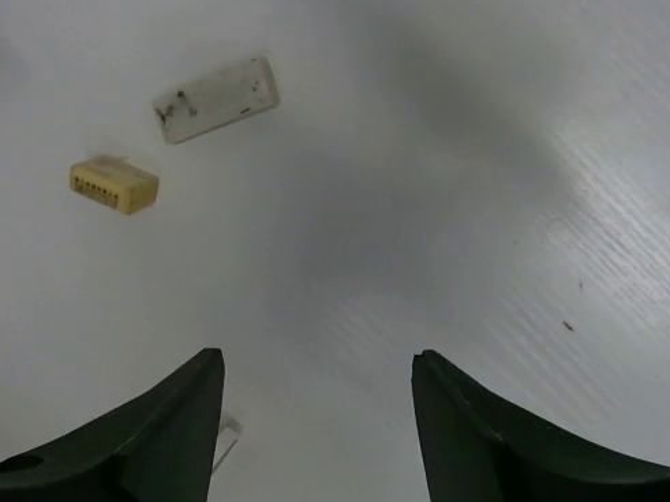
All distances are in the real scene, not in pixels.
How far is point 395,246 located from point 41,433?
9.66 inches

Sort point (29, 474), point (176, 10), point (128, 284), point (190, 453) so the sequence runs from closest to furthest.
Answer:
point (29, 474), point (190, 453), point (176, 10), point (128, 284)

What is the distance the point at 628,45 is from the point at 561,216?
0.205 ft

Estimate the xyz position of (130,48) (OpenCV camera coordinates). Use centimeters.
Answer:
(-9.2, -9.1, 24.3)

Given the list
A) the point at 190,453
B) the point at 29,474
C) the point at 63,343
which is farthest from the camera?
the point at 63,343

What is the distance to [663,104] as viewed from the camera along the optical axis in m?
0.192

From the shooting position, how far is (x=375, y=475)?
255mm

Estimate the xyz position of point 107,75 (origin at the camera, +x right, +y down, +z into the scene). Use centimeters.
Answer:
(-10.5, -8.1, 25.0)

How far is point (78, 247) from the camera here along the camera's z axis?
0.275 metres

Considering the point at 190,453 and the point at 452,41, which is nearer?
the point at 190,453

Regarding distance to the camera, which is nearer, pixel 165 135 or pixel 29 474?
pixel 29 474

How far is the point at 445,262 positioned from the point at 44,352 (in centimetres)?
22.9

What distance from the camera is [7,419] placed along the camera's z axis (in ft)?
1.041

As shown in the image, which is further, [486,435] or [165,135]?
[165,135]

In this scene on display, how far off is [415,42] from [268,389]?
16.9 centimetres

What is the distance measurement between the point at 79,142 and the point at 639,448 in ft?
0.943

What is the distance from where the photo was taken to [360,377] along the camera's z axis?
246mm

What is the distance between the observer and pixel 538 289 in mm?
216

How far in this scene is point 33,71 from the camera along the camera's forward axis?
0.260m

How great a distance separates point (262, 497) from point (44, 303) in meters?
0.159

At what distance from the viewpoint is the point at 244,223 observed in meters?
0.246

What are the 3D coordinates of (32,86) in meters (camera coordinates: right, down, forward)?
(-0.148, -0.080, 0.262)

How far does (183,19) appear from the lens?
9.21 inches
